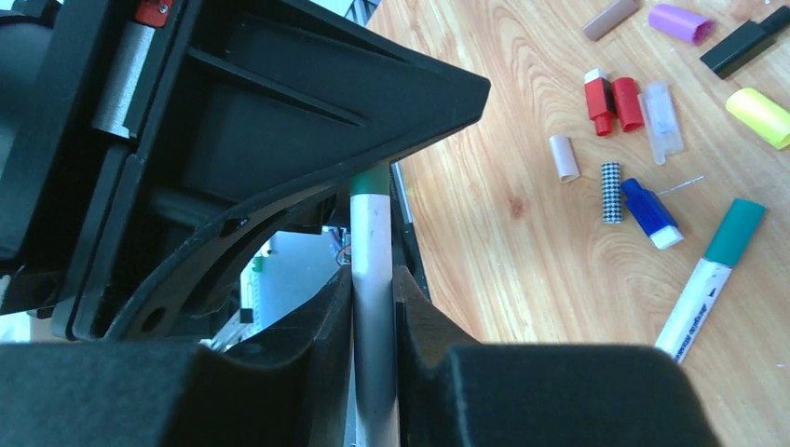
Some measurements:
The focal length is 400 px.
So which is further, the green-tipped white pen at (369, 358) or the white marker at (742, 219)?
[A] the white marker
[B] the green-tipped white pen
A
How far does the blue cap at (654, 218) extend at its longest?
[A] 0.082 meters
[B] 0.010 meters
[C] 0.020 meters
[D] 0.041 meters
D
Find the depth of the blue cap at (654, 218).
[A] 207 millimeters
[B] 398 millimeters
A
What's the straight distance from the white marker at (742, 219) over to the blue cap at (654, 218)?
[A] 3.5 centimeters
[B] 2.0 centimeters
A
